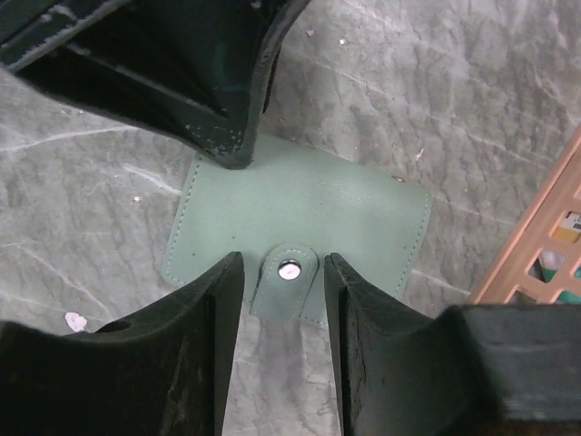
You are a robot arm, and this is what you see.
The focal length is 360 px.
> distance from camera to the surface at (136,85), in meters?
Its depth is about 0.10 meters.
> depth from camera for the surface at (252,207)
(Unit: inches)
It's 6 inches away.
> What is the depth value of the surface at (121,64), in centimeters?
It's about 9 centimeters away.
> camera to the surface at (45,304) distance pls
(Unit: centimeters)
Looks like 17 centimeters.
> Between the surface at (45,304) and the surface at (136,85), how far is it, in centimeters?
Estimated: 13 centimeters.
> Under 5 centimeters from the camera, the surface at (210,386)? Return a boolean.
False
